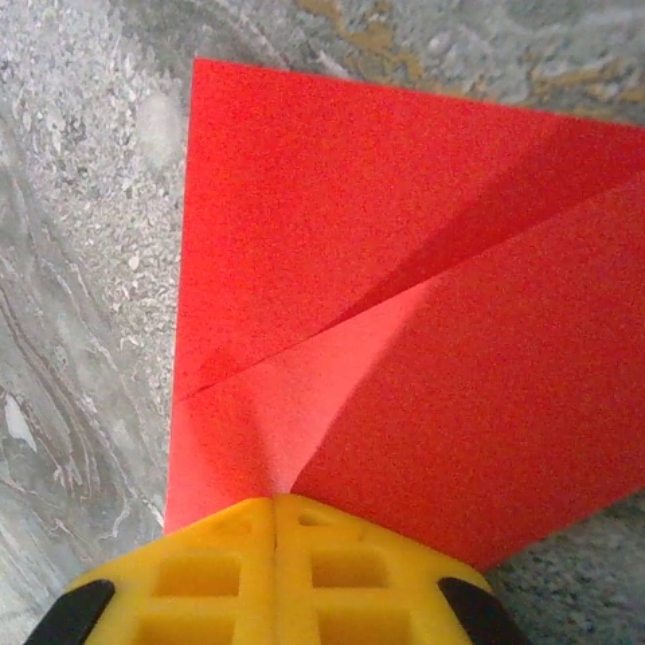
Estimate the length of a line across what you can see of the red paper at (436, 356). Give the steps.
True size ≈ 5.6 cm
Endpoints: (415, 537), (466, 101)
Size in pixels = √((466 − 415)² + (537 − 101)²) = 439 px
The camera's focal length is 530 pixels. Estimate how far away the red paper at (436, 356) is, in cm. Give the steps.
Distance = focal length × true size ÷ size in pixels = 530 × 5.6 ÷ 439 = 6.8 cm
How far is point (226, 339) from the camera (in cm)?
8.8
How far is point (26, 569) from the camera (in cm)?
21.7
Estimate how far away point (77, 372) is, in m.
0.135
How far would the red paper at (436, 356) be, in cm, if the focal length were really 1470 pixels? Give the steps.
Distance = focal length × true size ÷ size in pixels = 1470 × 5.6 ÷ 439 = 18.8 cm
